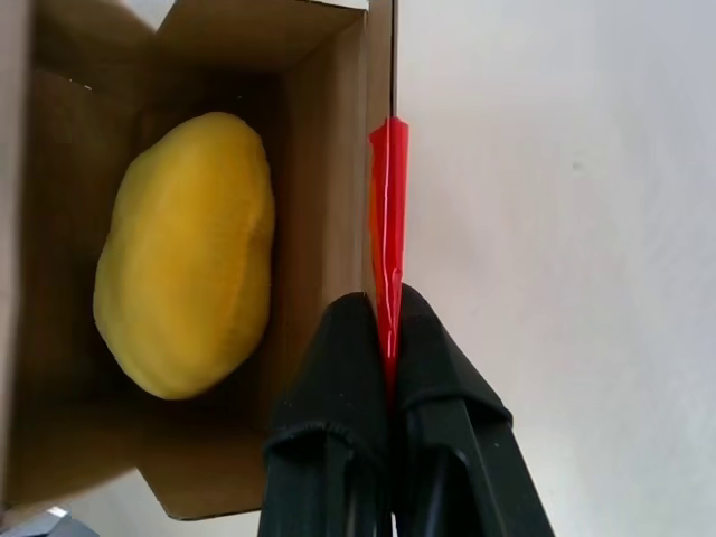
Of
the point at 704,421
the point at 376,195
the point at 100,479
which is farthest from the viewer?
the point at 704,421

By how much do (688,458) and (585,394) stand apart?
39mm

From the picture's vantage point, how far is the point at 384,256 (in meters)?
0.069

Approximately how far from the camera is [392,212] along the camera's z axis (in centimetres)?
6.9

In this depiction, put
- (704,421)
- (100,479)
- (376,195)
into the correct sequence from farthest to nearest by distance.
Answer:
(704,421)
(100,479)
(376,195)

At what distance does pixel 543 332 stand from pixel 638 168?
0.070 metres

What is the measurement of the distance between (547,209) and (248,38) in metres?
0.123

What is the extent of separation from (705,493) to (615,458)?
0.029 meters

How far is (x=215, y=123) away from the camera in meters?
0.139

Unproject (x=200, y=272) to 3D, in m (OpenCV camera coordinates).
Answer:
(-0.043, 0.002, 0.128)

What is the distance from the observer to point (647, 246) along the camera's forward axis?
15.9 centimetres

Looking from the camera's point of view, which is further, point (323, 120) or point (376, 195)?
point (323, 120)

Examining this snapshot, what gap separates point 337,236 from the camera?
0.125 m

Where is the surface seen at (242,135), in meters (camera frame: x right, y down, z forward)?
(-0.035, -0.042, 0.142)

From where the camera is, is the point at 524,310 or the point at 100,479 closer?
the point at 100,479

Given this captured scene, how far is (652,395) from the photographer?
6.21 inches

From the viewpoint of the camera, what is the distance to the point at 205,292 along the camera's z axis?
0.422 feet

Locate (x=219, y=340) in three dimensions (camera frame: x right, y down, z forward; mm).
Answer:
(-39, 23, 132)

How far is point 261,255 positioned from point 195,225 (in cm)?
2.3

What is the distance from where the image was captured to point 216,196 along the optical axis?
0.430 ft

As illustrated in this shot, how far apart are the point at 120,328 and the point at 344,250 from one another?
71 millimetres

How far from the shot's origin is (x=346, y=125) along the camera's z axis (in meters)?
0.124

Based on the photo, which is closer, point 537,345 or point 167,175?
point 167,175
